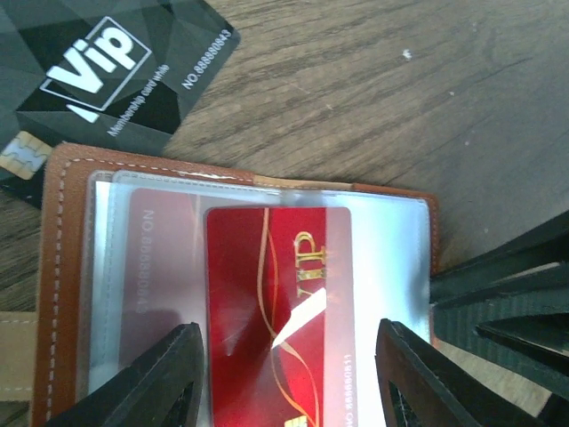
If the photo were rotated 180 degrees, which side of the black VIP card at x=103, y=73 would the red card at x=279, y=261 be on, left or right?
Answer: left
Tearing strips off a print of this image starting at its bottom, which of the black VIP card at x=103, y=73 or the red card at x=279, y=261 is torn away first?
Answer: the red card
Taking horizontal pixel position as a number rising toward the right, does the black VIP card at x=103, y=73 score higher than the red card at x=279, y=261?
Answer: no
